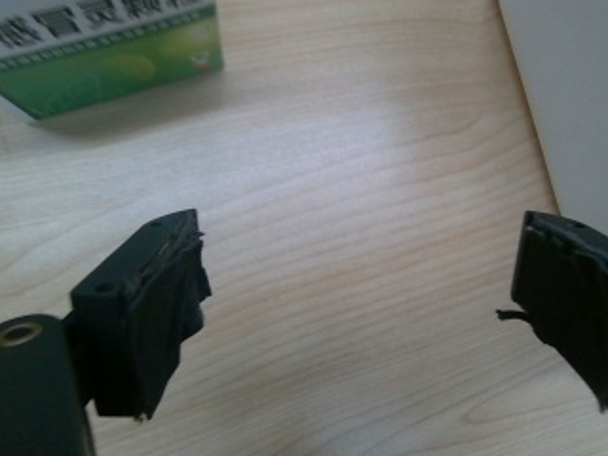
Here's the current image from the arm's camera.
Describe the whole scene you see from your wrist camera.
My two dark gripper fingers are open above a light wood-grain surface. A green and white box with large Chinese characters is partly visible at the upper left, and a plain pale grey surface runs along the right side.
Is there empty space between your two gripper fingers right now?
Yes, there is nothing held between them.
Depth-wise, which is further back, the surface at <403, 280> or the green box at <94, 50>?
surface at <403, 280>
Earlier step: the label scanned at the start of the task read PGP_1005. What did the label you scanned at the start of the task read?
It read PGP_1005.
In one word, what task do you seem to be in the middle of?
Grasping
